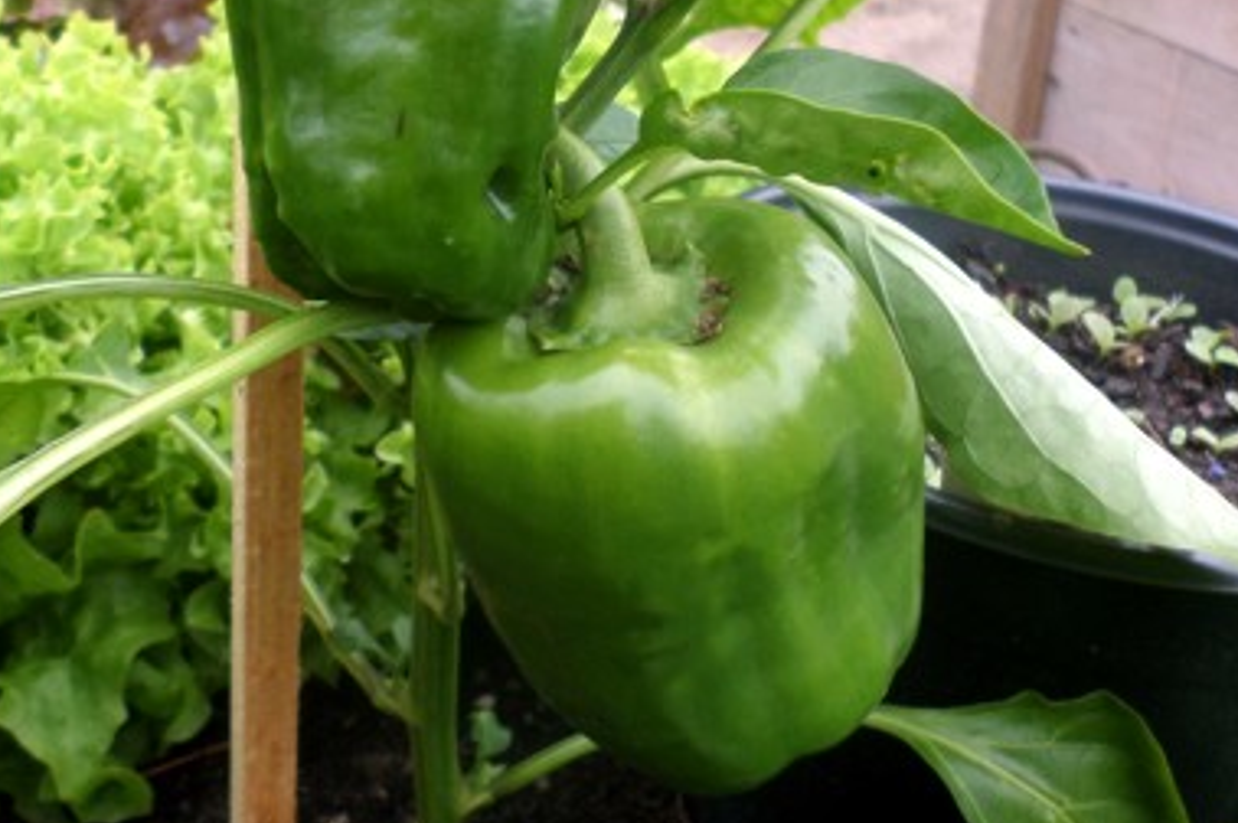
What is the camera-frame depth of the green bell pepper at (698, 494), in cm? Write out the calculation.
Edge pixels: (694, 198), (694, 794)
True size parallel to the image plane ~ 10.2 cm
Apparent size = 794 - 198 = 596 px
Focal length ~ 1670 px
Distance from the camera = focal length * true size / apparent size = 1670 * 10.2 / 596 = 28.6 cm
